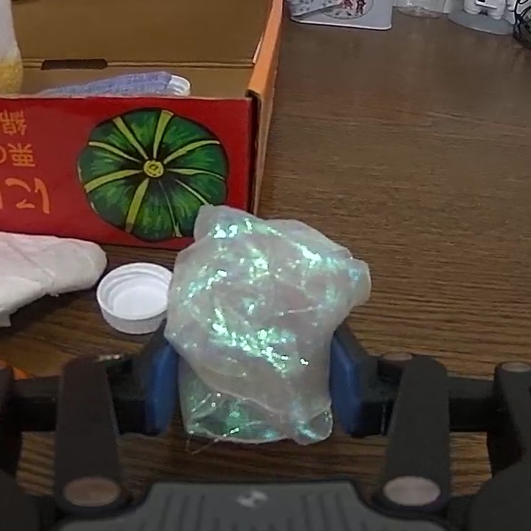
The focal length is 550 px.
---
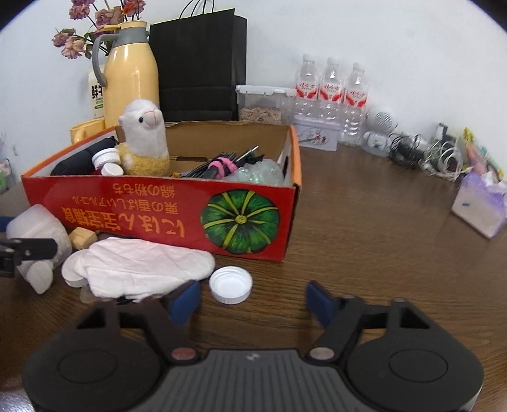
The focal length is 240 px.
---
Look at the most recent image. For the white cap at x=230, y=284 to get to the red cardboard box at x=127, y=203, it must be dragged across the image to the left.
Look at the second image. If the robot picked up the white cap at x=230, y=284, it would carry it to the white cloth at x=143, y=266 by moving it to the left in the frame.
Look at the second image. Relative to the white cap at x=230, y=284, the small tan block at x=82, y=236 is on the left in the image.
